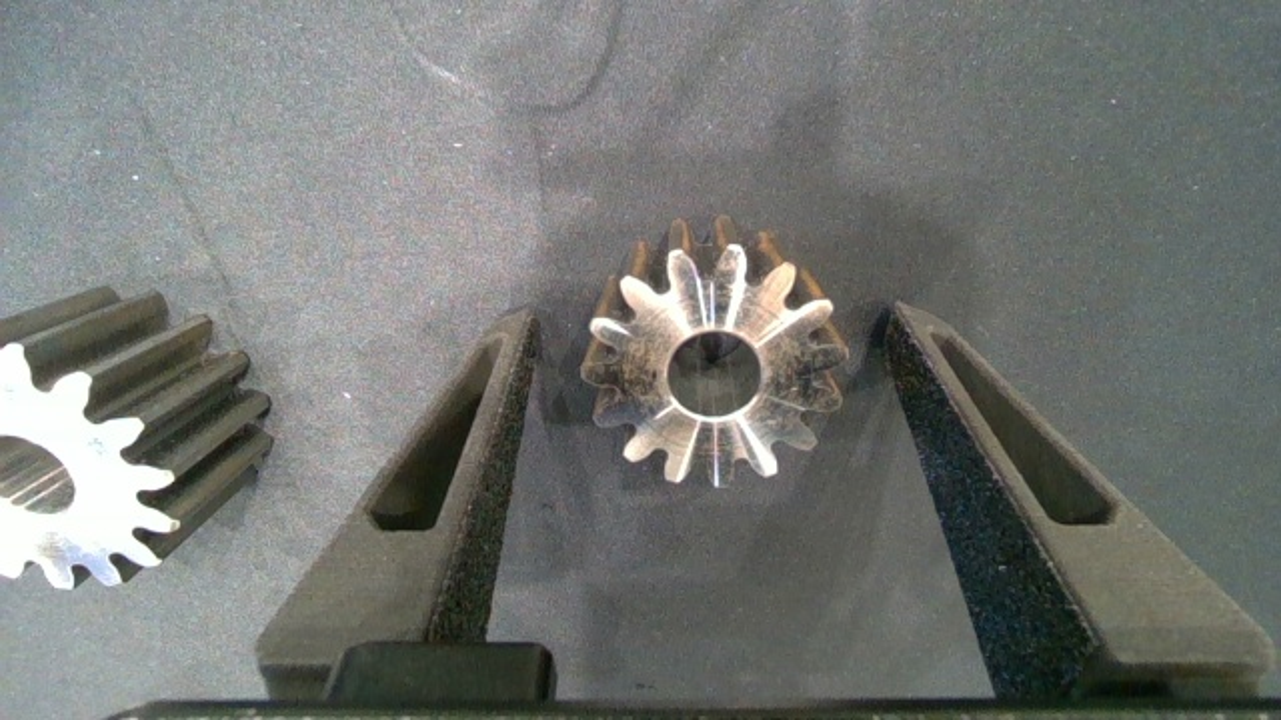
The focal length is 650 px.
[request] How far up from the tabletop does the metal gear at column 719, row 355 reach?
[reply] 2.4 cm.
